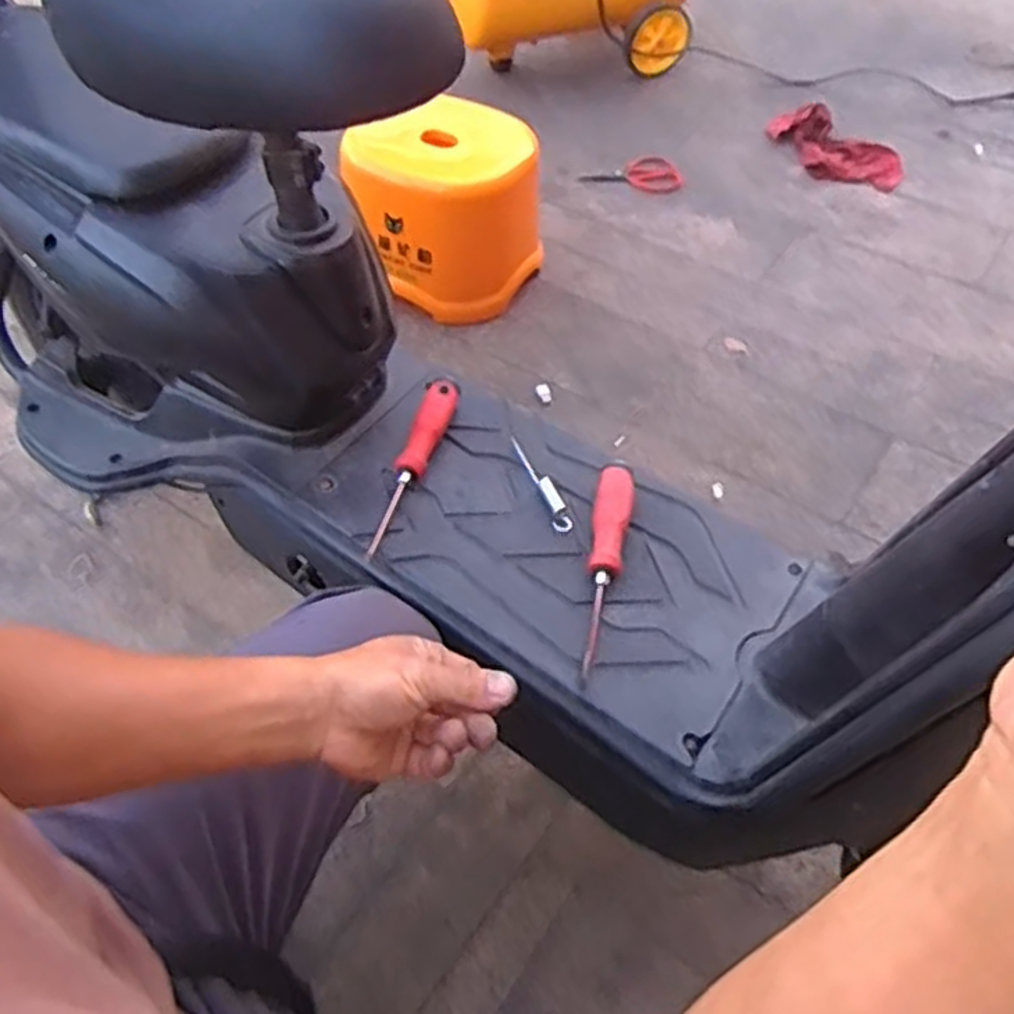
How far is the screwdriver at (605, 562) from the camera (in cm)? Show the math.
Edges: (625, 467), (582, 684)
True size parallel to the image plane ~ 18.3 cm
Size in the image = sqrt((625 - 582)**2 + (684 - 467)**2) = 221 px
Focal length ~ 900 px
Depth = focal length * true size / size in the image = 900 * 18.3 / 221 = 74.5 cm
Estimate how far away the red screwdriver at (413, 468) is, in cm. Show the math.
Edges: (449, 379), (372, 557)
True size parallel to the image plane ~ 17.4 cm
Size in the image = sqrt((449 - 372)**2 + (557 - 379)**2) = 194 px
Depth = focal length * true size / size in the image = 900 * 17.4 / 194 = 80.7 cm
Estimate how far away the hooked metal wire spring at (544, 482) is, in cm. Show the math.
Edges: (513, 436), (562, 534)
True size parallel to the image plane ~ 9.8 cm
Size in the image = sqrt((562 - 513)**2 + (534 - 436)**2) = 110 px
Depth = focal length * true size / size in the image = 900 * 9.8 / 110 = 80.2 cm
